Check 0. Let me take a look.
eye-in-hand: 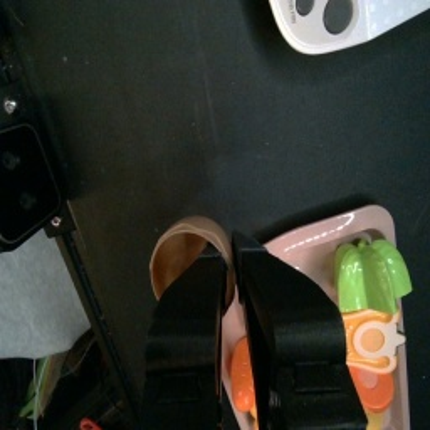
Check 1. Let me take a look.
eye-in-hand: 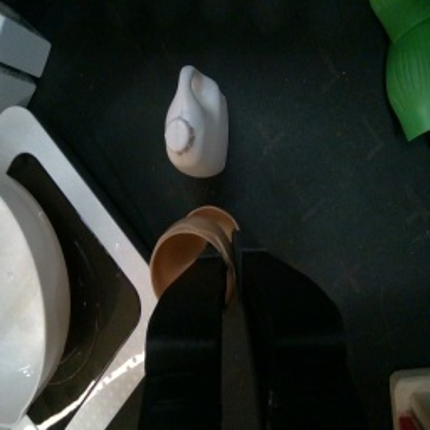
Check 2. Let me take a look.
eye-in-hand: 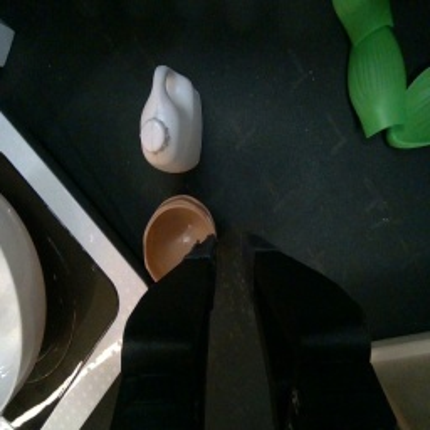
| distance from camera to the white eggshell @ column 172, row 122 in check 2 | 12 centimetres |
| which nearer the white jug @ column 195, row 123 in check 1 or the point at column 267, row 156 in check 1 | the white jug @ column 195, row 123 in check 1 |
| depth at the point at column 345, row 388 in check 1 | 7 centimetres |
